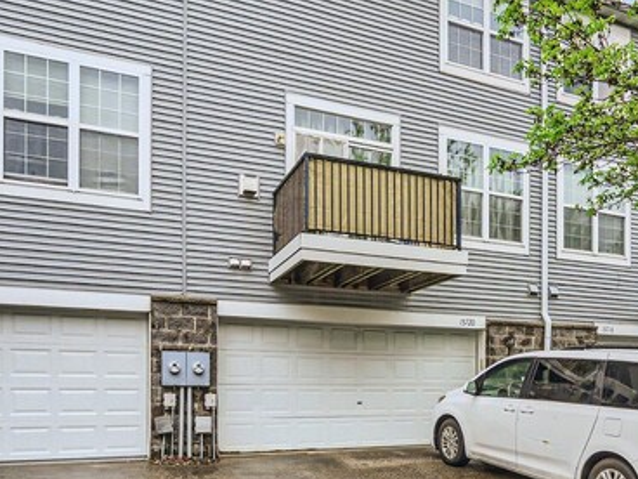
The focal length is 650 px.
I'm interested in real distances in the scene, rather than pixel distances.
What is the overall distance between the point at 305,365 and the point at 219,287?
5.65ft

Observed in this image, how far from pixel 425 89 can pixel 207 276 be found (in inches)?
180

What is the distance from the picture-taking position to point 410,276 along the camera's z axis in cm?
911

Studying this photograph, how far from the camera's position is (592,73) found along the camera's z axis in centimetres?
693

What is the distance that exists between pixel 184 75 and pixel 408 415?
6016mm

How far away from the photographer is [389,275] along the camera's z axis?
29.7 ft

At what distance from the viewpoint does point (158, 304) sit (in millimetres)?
8685

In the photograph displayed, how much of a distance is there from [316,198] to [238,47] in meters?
2.76

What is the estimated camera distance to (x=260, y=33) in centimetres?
942

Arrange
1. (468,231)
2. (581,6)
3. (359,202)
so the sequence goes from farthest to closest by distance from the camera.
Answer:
(468,231), (359,202), (581,6)

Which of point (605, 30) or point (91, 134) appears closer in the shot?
point (605, 30)

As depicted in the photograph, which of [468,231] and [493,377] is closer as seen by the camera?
[493,377]

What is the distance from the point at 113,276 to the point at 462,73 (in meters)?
6.31

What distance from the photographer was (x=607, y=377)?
20.0 ft

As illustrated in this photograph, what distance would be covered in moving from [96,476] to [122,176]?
357 cm

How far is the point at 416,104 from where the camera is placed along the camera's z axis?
1035 centimetres

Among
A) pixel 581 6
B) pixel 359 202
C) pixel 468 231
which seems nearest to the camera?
pixel 581 6

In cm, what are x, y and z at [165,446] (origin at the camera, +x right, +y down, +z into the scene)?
(-187, 255, 851)

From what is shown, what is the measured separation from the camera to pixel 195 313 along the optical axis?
8839 millimetres

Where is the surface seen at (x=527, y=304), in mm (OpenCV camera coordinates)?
(3547, 1103, 10896)

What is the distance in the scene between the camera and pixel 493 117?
36.0 ft

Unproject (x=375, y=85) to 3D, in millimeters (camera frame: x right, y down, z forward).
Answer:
(886, -2403, 10082)
